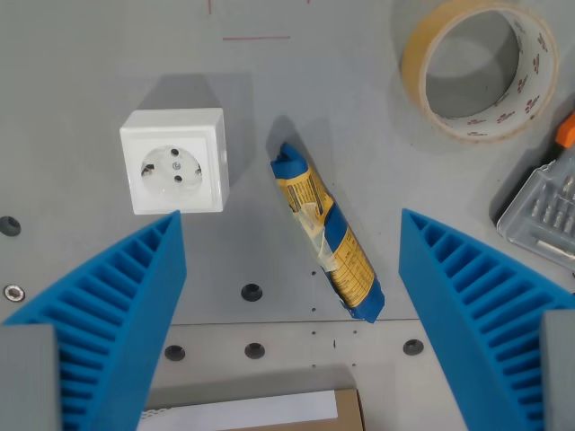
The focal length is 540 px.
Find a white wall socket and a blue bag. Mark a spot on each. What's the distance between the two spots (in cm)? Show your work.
White wall socket: at (175, 162), depth ≈ 37.0 cm
Blue bag: at (326, 233), depth ≈ 39.6 cm
Difference in the image plane ≈ 11.6 cm
Depth difference = 39.6 - 37.0 = 2.6 cm
Straight-line distance = √(difference in the image plane² + depth difference²) = √(11.6² + 2.6²) = 11.9 cm
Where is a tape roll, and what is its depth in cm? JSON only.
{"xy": [481, 67], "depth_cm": 37.9}
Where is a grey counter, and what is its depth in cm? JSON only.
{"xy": [81, 81], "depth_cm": 37.5}
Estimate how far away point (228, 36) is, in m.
0.365
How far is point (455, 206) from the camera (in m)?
0.424
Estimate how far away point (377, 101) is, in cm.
38.6
